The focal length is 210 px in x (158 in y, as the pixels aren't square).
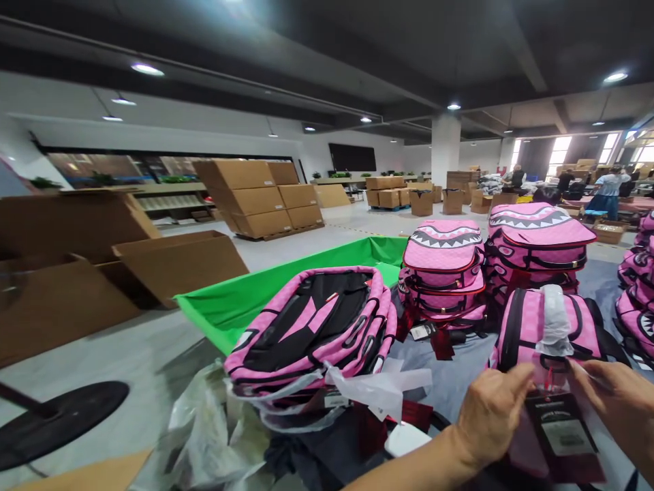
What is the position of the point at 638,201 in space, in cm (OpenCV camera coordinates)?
(581.4, -120.9, 211.6)

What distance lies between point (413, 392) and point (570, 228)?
2.948ft

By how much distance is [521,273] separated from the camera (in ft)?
1.78

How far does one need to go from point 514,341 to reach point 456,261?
1.665 ft

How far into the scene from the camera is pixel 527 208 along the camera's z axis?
2.242 ft

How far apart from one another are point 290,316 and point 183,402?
110.0cm

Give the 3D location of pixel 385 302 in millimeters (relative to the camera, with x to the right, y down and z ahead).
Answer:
(197, 276, 771)

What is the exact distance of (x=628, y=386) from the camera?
115 mm

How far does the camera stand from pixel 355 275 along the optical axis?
86.0 cm

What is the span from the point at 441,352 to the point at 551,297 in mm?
538

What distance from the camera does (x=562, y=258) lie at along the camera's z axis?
1.455ft

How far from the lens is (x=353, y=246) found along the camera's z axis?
107.92 inches

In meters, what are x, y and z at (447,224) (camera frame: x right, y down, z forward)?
(0.546, -0.142, 0.922)

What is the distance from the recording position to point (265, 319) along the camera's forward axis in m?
0.81

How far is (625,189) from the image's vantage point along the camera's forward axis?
208.4 centimetres

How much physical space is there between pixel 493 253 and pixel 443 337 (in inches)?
20.14

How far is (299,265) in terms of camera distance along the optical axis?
2621 millimetres

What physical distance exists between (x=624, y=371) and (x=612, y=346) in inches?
3.10
